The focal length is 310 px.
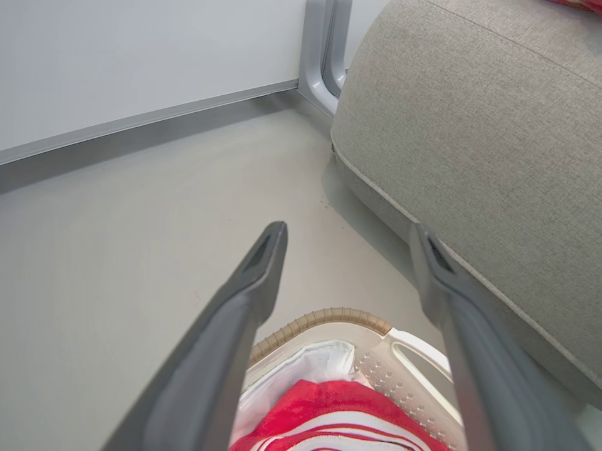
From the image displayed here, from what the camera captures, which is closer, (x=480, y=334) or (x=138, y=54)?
(x=480, y=334)

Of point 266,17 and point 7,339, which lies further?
point 266,17

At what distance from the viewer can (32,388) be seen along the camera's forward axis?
324 millimetres

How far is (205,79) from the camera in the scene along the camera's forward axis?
536mm

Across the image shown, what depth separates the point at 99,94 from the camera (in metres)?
0.459

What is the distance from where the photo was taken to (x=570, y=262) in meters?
0.245

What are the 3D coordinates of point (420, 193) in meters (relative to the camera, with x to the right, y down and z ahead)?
(0.143, -0.039, 0.351)

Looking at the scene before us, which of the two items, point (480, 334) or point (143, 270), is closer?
point (480, 334)

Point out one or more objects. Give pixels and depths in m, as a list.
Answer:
- striped garment (339,407): 0.247 m
- seat (533,157): 0.245 m
- metal post (316,55): 0.606 m

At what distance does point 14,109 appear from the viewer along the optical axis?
411mm

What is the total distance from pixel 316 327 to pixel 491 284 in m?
0.212

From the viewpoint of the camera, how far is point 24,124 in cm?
42.8

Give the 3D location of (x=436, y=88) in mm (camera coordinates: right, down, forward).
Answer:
(136, -139, 294)

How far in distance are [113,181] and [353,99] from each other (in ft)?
1.299

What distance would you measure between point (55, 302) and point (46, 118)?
24.8cm

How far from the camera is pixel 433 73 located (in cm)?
29.3

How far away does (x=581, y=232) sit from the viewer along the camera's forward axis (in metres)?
0.232

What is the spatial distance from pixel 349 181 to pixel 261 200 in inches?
6.27
